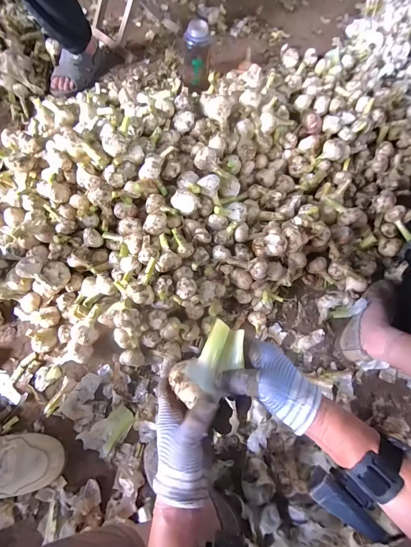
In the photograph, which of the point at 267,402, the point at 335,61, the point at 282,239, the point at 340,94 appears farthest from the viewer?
the point at 335,61

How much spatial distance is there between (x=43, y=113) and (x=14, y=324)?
1.968 feet

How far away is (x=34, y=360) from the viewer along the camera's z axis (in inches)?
25.25

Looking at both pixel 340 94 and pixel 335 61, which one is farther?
pixel 335 61

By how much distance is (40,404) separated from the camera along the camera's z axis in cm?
61.7

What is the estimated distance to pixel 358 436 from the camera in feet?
0.922

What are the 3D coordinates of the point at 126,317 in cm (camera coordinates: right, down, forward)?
(-16.8, 9.3, 58.8)

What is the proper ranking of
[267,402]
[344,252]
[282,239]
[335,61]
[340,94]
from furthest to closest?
[335,61]
[340,94]
[344,252]
[282,239]
[267,402]

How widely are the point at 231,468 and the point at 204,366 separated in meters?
0.387

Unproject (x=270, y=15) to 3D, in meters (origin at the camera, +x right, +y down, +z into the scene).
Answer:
(0.291, -1.157, 1.241)

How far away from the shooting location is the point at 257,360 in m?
0.334

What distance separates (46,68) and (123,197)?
745 mm

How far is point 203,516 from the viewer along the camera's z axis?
1.511 feet

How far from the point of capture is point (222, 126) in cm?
75.2

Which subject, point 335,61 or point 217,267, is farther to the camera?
point 335,61

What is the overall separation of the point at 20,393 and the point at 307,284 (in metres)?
0.734

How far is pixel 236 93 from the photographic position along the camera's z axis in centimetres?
81.0

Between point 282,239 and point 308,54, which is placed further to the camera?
point 308,54

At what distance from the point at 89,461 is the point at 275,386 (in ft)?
1.626

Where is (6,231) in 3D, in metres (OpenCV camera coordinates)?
(-0.519, -0.111, 0.725)

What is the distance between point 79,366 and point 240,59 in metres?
1.267

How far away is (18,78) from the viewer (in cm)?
93.6

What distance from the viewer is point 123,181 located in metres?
0.676
